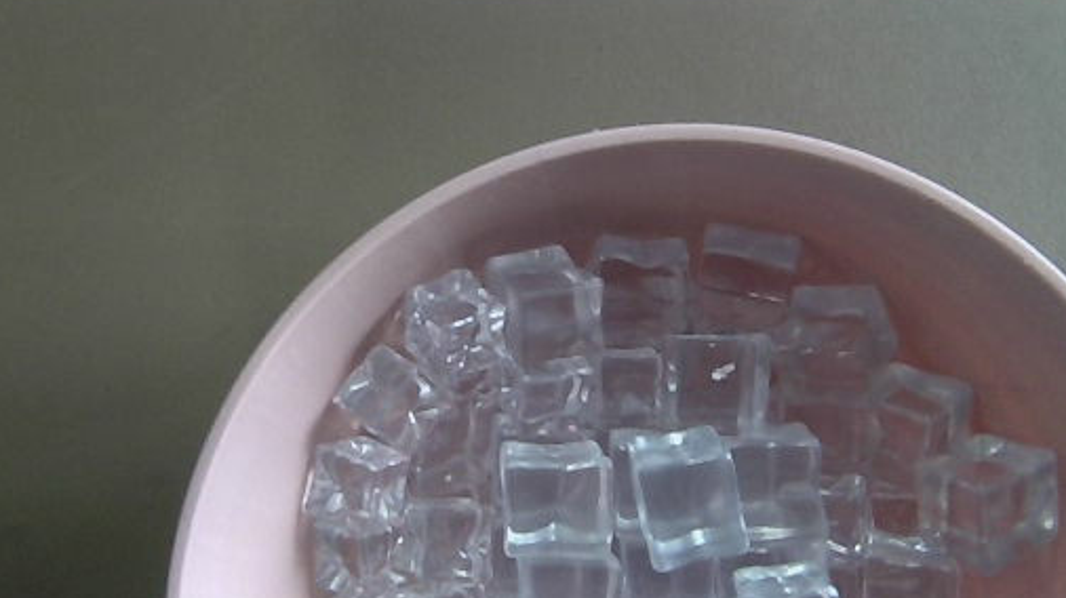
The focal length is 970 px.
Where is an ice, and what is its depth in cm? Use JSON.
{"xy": [986, 495], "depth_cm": 22.4}
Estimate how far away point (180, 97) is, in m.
0.295
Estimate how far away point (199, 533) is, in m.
0.194
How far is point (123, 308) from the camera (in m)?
0.294
